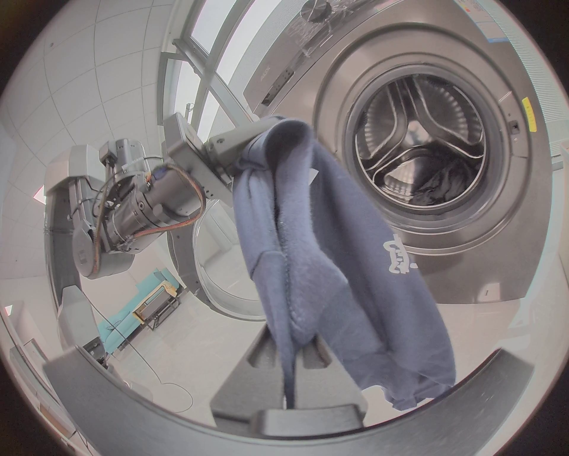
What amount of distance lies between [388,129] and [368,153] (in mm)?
121

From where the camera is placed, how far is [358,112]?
0.227 m

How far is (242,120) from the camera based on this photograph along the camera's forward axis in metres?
1.210

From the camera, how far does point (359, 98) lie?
0.687 ft

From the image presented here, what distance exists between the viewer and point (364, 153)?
0.528 meters

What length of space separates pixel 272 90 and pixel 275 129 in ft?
1.046

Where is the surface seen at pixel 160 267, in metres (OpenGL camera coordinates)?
(-2.516, -0.816, -2.513)

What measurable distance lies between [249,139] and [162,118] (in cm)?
327.9

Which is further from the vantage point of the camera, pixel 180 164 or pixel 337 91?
pixel 337 91

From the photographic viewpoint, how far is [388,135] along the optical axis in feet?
1.368

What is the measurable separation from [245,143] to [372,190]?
0.332m

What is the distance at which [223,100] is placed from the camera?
1141 mm

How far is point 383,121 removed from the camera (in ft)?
1.320

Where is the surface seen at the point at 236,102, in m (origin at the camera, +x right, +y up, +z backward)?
(-0.474, 1.203, -1.191)

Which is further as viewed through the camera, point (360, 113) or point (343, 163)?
point (343, 163)

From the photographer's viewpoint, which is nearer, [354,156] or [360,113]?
[360,113]

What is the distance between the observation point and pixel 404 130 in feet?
1.190

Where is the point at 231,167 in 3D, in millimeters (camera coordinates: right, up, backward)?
(-48, 53, -127)

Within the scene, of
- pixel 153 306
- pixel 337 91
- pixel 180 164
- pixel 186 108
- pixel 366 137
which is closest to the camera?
pixel 180 164

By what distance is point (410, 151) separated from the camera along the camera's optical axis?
1.301 ft

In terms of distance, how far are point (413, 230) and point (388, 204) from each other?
89mm

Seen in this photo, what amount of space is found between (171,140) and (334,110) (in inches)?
11.99

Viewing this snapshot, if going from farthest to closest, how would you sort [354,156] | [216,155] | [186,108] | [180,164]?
[186,108], [354,156], [216,155], [180,164]
